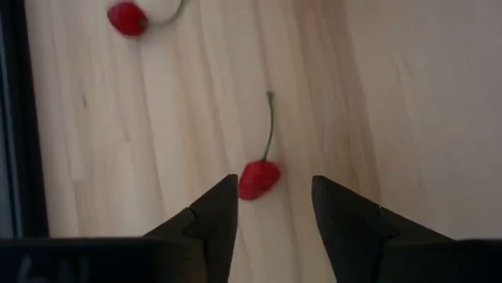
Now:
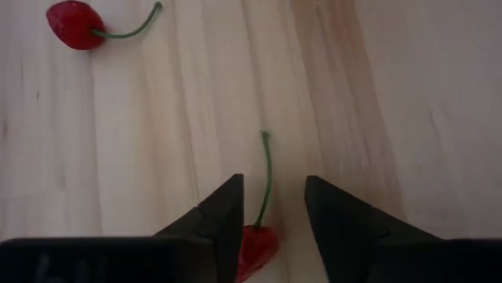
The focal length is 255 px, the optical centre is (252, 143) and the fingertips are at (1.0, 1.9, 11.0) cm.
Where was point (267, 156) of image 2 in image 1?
[271, 113]
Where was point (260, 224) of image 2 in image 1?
[266, 158]
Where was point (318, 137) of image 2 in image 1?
[309, 96]
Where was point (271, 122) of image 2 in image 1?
[274, 84]
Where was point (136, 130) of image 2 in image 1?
[177, 97]
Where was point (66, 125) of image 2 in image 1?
[126, 95]
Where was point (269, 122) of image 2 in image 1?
[273, 84]
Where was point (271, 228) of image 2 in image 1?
[275, 162]
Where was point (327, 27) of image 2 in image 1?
[317, 11]
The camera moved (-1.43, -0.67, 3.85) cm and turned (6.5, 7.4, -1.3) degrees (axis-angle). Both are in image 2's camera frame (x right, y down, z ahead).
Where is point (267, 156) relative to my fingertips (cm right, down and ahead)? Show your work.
In image 1: (271, 113)
Lens distortion: small
Without the rotation = (271, 113) rotated by (-6.5, -7.4, 1.3) degrees = (238, 142)
Disparity in x = 238 - 267 = -29 px
Pixels from centre = 238 - 252 = -14 px
Depth = (focal length · move right - pixels from centre · move ahead) / disparity = (255 · (-1.43) - (-14) · 3.85) / (-29) = (-364.65 - (-53.9)) / (-29) = -310.75 / (-29) = 10.7 cm
Right of the camera = (x - centre x) · depth / focal length = (267 - 252) · 10.7 / 255 = 0.6 cm
Down from the camera = (y - centre y) · depth / focal length = (156 - 143) · 10.7 / 255 = 0.5 cm
From the fingertips = (right, down, depth) - fingertips = (0.6, 0.5, 10.7) - (1.0, 1.9, 11.0) = (-0.4, -1.4, -0.3) cm
Is that point where the fingertips would close? maybe
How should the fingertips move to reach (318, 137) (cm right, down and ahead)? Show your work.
In image 1: (309, 96)
Lens distortion: small
Without the rotation = (309, 96) rotated by (-6.5, -7.4, 1.3) degrees = (275, 127)
Disparity in x = 275 - 318 = -43 px
Pixels from centre = 275 - 252 = 23 px
Depth = (focal length · move right - pixels from centre · move ahead) / disparity = (255 · (-1.43) - 23 · 3.85) / (-43) = (-364.65 - 88.55) / (-43) = -453.2 / (-43) = 10.5 cm
Right of the camera = (x - centre x) · depth / focal length = (318 - 252) · 10.5 / 255 = 2.7 cm
Down from the camera = (y - centre y) · depth / focal length = (137 - 143) · 10.5 / 255 = -0.2 cm
From the fingertips = (right, down, depth) - fingertips = (2.7, -0.2, 10.5) - (1.0, 1.9, 11.0) = (1.7, -2.1, -0.5) cm
Is that point where the fingertips would close? no
